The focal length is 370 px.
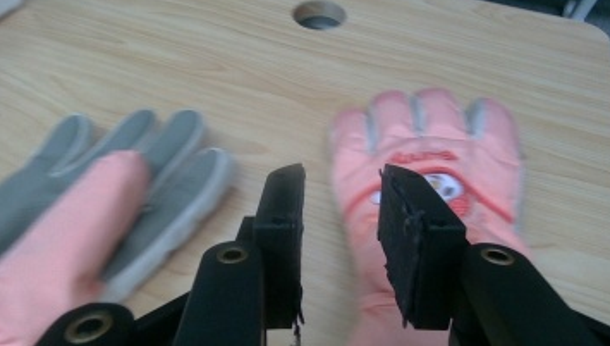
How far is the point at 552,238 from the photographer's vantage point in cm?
21.6

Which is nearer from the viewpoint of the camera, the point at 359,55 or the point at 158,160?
the point at 158,160

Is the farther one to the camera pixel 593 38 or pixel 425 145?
pixel 593 38

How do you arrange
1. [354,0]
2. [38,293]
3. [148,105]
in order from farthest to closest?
1. [354,0]
2. [148,105]
3. [38,293]

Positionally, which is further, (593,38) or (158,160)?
(593,38)

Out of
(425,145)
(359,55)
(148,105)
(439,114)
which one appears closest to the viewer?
(425,145)

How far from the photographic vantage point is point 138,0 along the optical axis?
36.0 centimetres

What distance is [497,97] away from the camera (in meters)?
0.28

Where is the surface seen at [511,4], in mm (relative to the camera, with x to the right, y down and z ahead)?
(793, -648, 1439)

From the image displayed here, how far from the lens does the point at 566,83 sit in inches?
11.60

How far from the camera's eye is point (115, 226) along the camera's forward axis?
17.3 centimetres

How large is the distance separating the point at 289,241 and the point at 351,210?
0.407 ft

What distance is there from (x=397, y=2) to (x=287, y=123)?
188 millimetres

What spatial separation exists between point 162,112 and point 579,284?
283mm

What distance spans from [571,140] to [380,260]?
185 millimetres

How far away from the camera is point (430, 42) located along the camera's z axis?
32.4cm

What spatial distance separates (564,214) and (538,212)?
15 mm

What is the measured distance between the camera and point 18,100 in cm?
27.9

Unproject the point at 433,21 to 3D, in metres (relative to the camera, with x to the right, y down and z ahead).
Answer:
(0.118, -0.138, 0.342)

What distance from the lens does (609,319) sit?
0.19 metres

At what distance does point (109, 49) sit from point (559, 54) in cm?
38.1

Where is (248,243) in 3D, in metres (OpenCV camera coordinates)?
(-0.011, 0.014, 0.074)

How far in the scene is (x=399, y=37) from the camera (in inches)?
12.92
